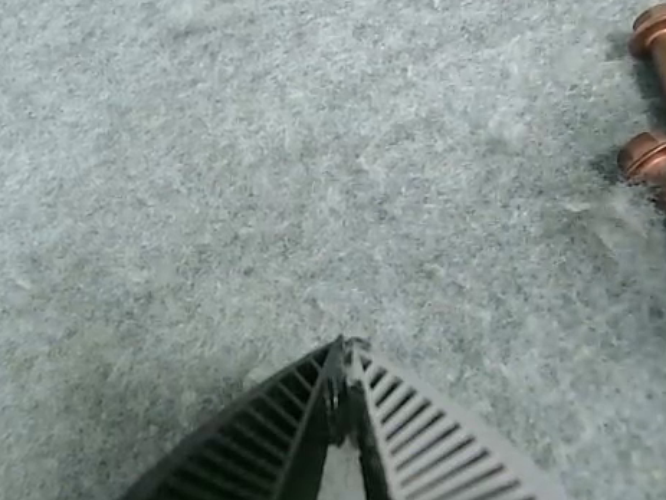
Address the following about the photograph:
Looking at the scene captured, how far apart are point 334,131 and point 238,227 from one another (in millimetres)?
50

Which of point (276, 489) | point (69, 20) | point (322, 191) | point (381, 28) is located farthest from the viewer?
point (69, 20)

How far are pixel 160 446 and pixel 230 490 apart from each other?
11.7cm

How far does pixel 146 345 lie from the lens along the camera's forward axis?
218mm

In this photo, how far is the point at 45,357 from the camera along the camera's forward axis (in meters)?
0.228

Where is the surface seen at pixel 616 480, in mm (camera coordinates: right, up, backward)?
(70, -57, -157)

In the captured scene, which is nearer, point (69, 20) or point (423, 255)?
point (423, 255)

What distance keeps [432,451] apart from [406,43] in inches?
7.39

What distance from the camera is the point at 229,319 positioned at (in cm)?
21.3

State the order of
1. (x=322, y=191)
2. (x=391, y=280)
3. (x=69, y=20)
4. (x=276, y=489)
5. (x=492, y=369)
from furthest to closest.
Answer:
(x=69, y=20), (x=322, y=191), (x=391, y=280), (x=492, y=369), (x=276, y=489)

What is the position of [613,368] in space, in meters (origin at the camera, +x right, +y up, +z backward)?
(0.075, -0.032, -0.170)

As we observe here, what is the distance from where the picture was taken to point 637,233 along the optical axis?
186 mm

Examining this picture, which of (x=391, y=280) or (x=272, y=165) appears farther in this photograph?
(x=272, y=165)

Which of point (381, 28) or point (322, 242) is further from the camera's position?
point (381, 28)

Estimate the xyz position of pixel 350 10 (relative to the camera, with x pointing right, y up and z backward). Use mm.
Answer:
(7, 98, -267)

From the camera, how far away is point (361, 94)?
0.243m

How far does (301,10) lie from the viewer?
0.906 feet

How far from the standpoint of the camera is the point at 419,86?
0.778 feet

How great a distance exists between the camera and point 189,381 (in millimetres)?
206

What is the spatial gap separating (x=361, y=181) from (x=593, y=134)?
7.7 centimetres

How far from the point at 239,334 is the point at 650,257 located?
0.126 metres

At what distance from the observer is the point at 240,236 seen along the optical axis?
0.228m

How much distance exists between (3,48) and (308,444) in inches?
11.78
